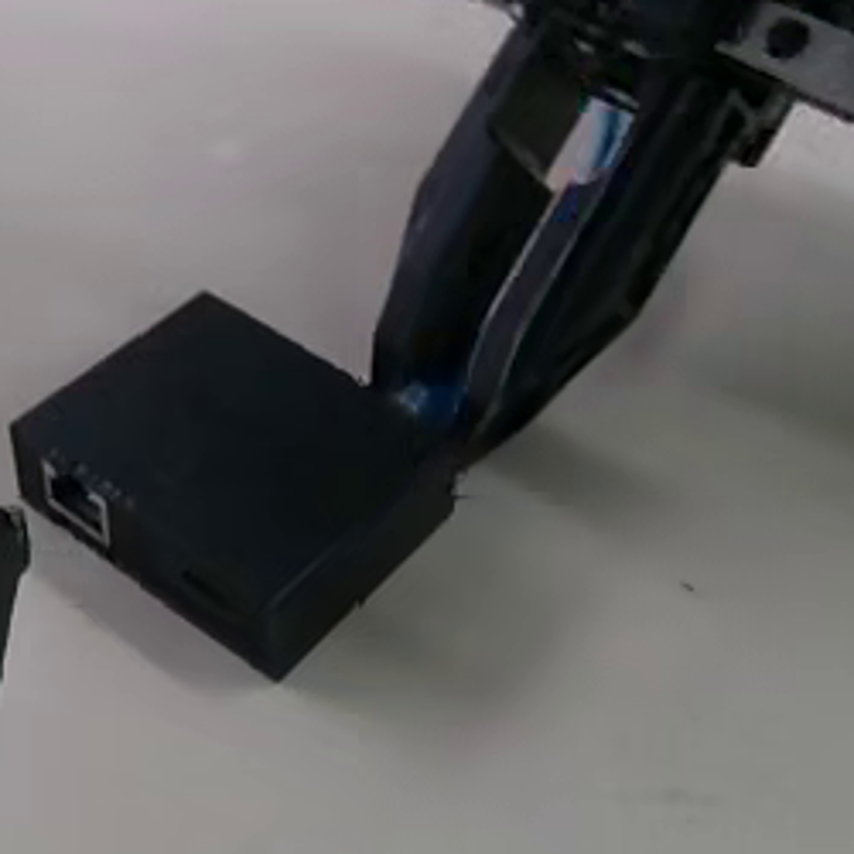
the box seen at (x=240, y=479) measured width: 5.7 cm
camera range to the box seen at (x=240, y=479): 20.1 cm
